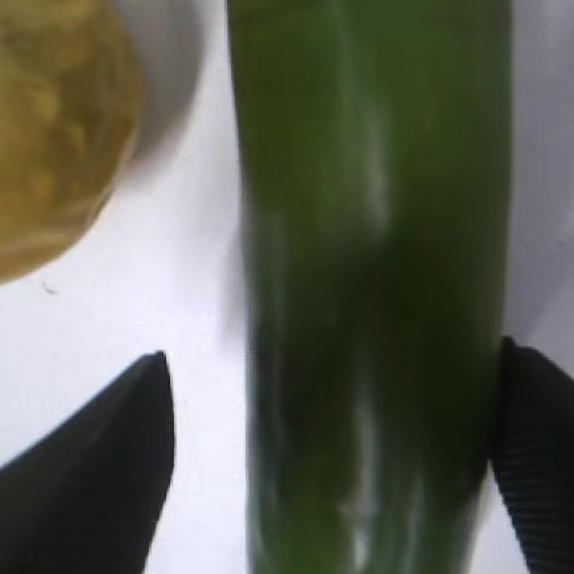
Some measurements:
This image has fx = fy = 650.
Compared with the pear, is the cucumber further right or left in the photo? right
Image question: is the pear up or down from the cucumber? up
